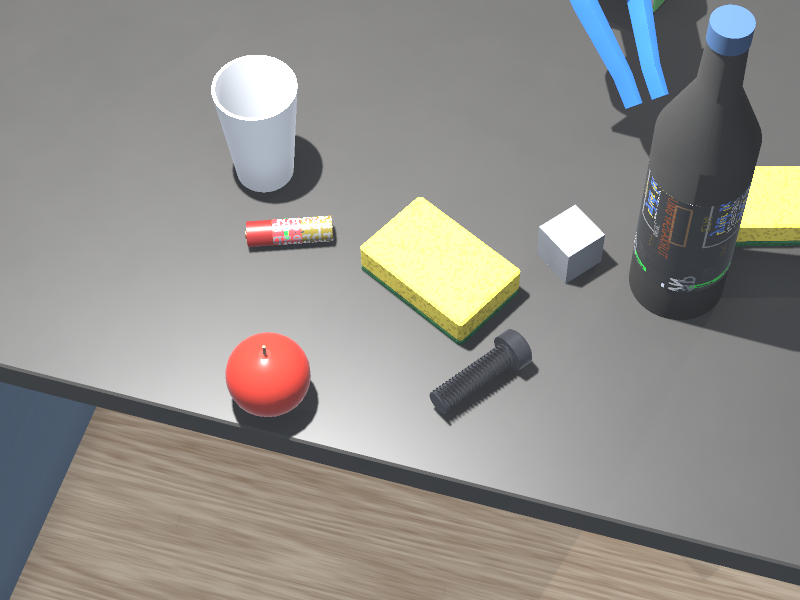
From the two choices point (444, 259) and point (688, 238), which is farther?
point (444, 259)

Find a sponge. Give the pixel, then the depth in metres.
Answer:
(440, 270), 1.313 metres

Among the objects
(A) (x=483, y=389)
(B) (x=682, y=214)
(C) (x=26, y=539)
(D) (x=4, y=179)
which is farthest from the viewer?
(C) (x=26, y=539)

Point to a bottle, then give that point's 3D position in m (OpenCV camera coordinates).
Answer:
(698, 179), at (0.210, -0.085, 1.172)

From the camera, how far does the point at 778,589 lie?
205.3cm

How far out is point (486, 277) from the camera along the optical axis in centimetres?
130.8

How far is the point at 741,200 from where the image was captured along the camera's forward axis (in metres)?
1.209

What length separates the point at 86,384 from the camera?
1.296 metres

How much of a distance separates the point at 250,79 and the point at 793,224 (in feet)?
1.487

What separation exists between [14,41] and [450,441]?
1.845 feet

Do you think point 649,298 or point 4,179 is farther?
point 4,179

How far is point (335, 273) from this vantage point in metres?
1.351

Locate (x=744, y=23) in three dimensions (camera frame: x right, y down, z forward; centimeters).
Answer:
(22.5, -18.1, 109.0)

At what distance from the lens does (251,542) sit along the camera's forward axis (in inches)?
82.64

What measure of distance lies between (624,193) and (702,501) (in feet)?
0.945

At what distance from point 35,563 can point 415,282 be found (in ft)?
3.193

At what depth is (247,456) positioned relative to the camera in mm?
2167

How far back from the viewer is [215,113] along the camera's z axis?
1.446 m

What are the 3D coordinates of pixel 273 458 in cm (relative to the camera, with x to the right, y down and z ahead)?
(-16.4, 20.6, 216.5)
